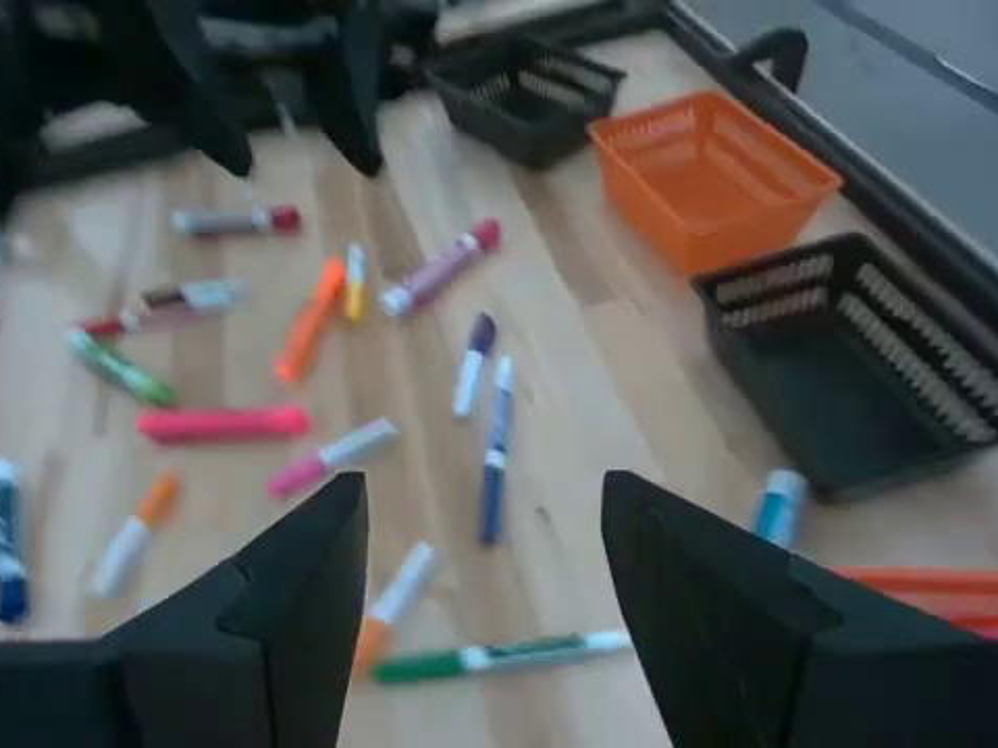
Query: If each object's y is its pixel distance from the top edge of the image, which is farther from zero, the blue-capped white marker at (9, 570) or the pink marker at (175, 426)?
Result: The blue-capped white marker.
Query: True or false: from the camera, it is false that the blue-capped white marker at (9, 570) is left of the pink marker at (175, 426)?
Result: False.
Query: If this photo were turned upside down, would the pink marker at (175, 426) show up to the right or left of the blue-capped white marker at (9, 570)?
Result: Left.
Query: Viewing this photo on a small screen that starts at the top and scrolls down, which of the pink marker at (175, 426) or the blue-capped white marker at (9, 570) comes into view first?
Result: The pink marker.
